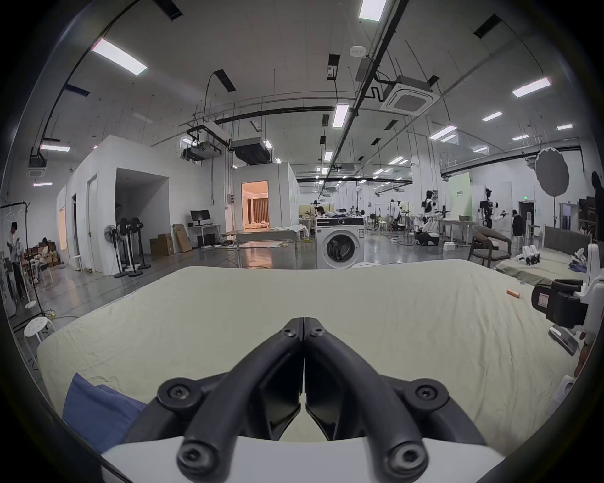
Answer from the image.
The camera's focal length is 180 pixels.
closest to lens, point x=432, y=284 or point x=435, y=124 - point x=432, y=284
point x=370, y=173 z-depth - 8.25 m
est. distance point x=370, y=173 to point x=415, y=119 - 3.95 m
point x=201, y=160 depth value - 5.93 m
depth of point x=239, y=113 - 5.50 m
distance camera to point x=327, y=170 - 8.53 m
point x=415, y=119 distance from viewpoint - 4.40 m
